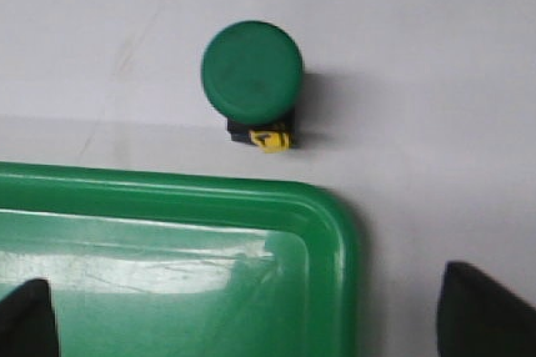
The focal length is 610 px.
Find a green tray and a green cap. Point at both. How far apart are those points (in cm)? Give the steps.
Green tray: at (204, 293), depth ≈ 29.1 cm
Green cap: at (251, 70), depth ≈ 22.8 cm
Difference across the image ≈ 10.0 cm
Depth difference = 29.1 − 22.8 = 6.3 cm
Total distance = √(difference across the image² + depth difference²) = √(10.0² + 6.3²) = 11.8 cm
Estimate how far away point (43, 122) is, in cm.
31.3
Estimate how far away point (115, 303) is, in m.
0.295
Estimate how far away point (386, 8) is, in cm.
30.5
